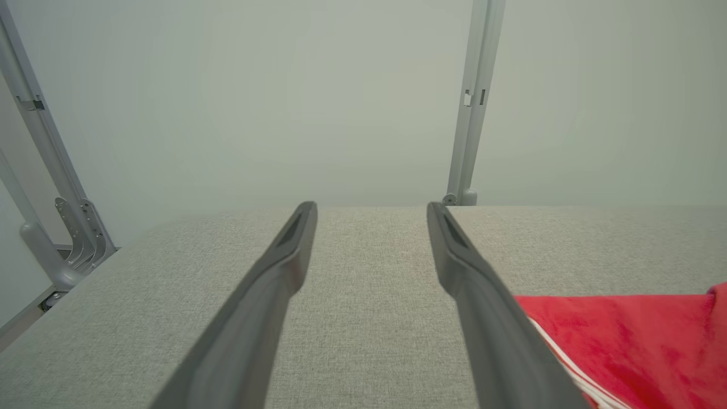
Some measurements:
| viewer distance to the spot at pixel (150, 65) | 0.588 metres |
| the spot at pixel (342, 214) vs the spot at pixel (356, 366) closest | the spot at pixel (356, 366) |
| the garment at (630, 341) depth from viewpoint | 0.178 metres |
